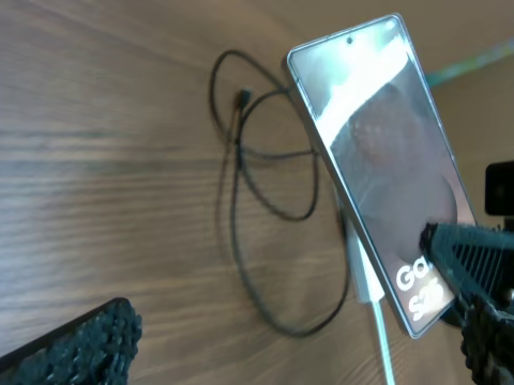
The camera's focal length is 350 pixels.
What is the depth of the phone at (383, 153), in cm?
19.1
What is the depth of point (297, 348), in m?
0.40
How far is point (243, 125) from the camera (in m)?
0.42
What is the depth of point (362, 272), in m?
0.54
